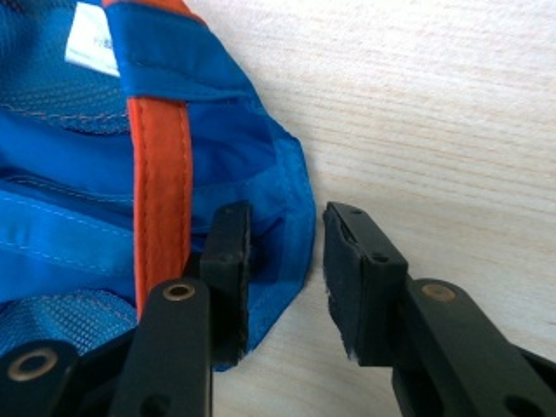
- Work out how far the surface at 508,42 is from the camera's viewpoint.
- 9.8 centimeters.
- Which one is closer up, the white tag at 89,40 or the surface at 193,310?
- The surface at 193,310.
- Let me know the depth of the surface at 216,249.
- 7.6 centimeters.
- From this vantage point, how far off is the surface at 449,259?
- 10.7 centimeters.
- Estimate how far the surface at 193,310 lies from the white tag at 89,40 in the physical scene.
- 8.5 centimeters.
- which is nearer, the surface at 146,132 or the surface at 306,336
- The surface at 146,132.
- how far away is the surface at 264,94 from the camera in this shot
- 10.5 centimeters.
